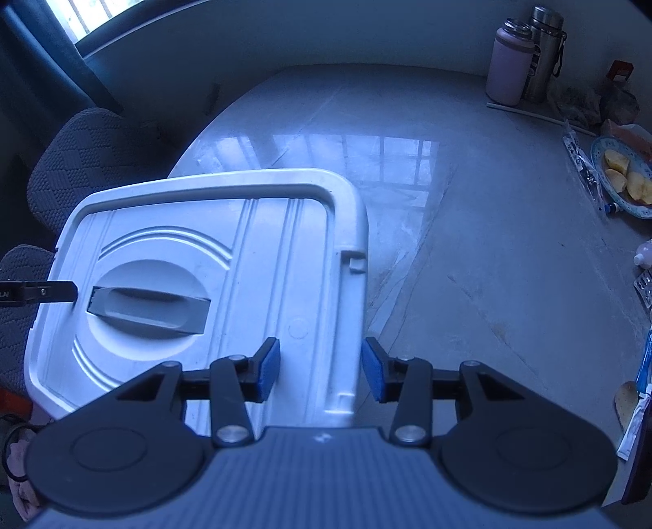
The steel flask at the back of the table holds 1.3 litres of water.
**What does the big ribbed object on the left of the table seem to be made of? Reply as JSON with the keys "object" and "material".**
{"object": "ribbed lid", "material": "plastic"}

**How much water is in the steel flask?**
The steel flask holds 1.3 litres of water.

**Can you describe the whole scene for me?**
A gripper reaches over a glossy table near a window, with a large white plastic lid or container on the left side. Bottles, a plate of pale yellow food pieces and assorted small items sit along the right side. Patterned fabric-covered chairs stand by the table on the left.

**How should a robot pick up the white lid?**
Grip the raised bar of the recessed handle in the middle and lift it slowly, keeping it level.

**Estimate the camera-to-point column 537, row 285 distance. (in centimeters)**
33.8

